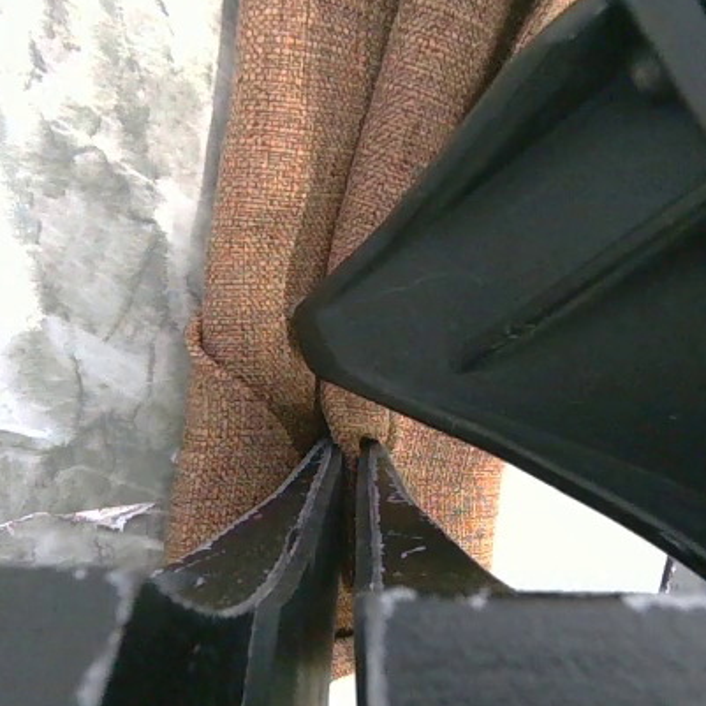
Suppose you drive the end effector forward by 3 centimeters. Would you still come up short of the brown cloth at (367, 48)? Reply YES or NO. YES
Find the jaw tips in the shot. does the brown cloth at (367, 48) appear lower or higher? higher
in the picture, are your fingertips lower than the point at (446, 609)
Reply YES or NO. NO
